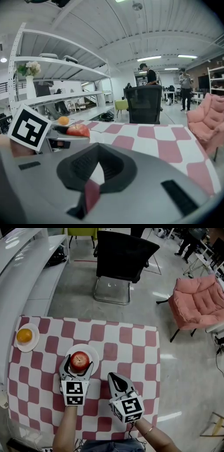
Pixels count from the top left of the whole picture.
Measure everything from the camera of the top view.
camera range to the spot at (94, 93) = 107.6 cm
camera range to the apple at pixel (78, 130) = 17.4 cm
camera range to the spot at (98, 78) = 164.2 cm
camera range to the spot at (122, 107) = 229.6 cm
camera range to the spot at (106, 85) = 497.3 cm
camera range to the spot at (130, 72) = 447.7 cm
